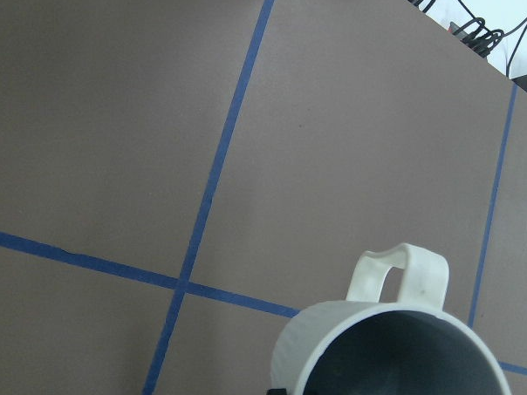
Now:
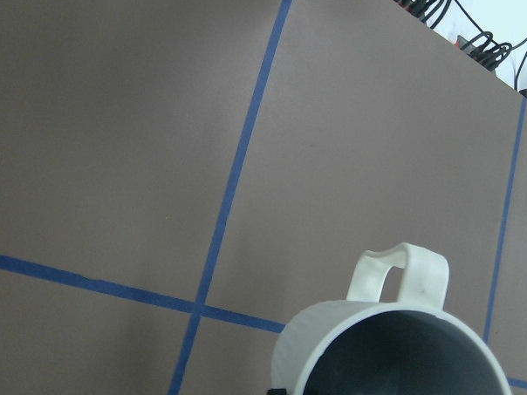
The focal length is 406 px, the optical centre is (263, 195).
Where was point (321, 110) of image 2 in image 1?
[310, 90]
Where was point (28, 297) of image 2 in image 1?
[8, 270]
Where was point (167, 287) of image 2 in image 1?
[151, 263]
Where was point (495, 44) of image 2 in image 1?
[487, 31]
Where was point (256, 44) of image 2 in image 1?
[244, 20]
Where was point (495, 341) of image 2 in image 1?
[480, 324]
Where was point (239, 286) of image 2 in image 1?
[224, 264]
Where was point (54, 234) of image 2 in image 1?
[35, 206]
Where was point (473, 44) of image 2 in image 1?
[465, 31]
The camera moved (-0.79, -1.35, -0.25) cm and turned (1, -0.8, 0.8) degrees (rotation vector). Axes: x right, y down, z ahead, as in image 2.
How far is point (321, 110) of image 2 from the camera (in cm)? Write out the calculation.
Same point in image 1: (310, 90)
Lens distortion: small
With the camera's turn undone = (310, 90) rotated by (-1, 0.8, -0.8) degrees = (314, 97)
Shift in y = 97 - 110 = -13 px
Pixels from centre = 97 - 195 = -98 px
Depth = (focal length * move down - pixels from centre * move ahead) / shift = (406 * (-1.35) - (-98) * (-0.25)) / (-13) = (-548.1 - 24.5) / (-13) = -572.6 / (-13) = 44.0 cm
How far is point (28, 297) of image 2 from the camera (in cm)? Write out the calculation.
Same point in image 1: (8, 270)
Lens distortion: small
With the camera's turn undone = (8, 270) rotated by (-1, 0.8, -0.8) degrees = (16, 280)
Shift in y = 280 - 297 = -17 px
Pixels from centre = 280 - 195 = 85 px
Depth = (focal length * move down - pixels from centre * move ahead) / shift = (406 * (-1.35) - 85 * (-0.25)) / (-17) = (-548.1 - (-21.25)) / (-17) = -526.85 / (-17) = 31.0 cm
